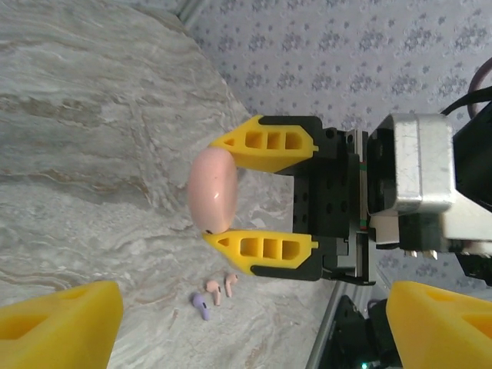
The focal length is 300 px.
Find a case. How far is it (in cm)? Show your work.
Pixel: (212, 184)
Edge pixels: (210, 232), (214, 147)
Apparent size = √((214 − 210)² + (232 − 147)²) = 85 px
True size ≈ 4.6 cm
Distance from the camera = focal length × true size ÷ apparent size = 300 × 4.6 ÷ 85 = 16.2 cm
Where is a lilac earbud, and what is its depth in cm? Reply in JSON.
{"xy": [201, 306], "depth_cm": 36.8}
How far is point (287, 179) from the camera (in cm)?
69.5
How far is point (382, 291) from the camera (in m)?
0.743
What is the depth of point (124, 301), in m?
0.316
